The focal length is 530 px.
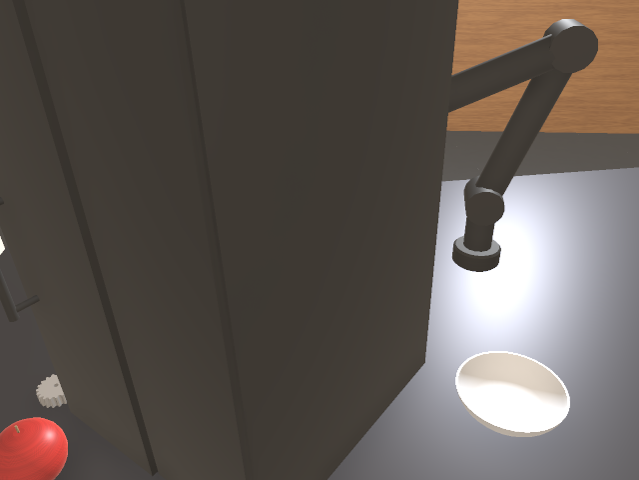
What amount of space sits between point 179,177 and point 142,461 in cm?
42.8

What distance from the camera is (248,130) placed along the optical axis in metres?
0.347

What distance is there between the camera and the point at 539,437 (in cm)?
65.6

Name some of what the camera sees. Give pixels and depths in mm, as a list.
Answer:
- bowl (512, 393): 714 mm

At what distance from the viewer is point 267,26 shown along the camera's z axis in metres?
0.334

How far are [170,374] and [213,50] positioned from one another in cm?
30.3

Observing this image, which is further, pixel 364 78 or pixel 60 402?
pixel 60 402

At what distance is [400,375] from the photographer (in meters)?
0.710

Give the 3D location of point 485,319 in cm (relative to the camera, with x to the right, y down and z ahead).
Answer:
(27.1, 12.9, 85.8)

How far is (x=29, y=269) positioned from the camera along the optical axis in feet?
1.874

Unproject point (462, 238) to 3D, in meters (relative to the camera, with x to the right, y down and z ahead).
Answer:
(0.276, -0.003, 1.016)

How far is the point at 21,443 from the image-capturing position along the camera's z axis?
58.2 centimetres

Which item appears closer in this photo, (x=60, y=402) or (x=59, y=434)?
(x=59, y=434)

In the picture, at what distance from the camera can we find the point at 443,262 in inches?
39.71

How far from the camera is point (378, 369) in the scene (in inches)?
25.31

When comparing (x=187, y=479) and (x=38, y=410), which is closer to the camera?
(x=187, y=479)

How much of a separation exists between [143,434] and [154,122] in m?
0.399

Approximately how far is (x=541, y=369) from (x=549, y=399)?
4.0cm
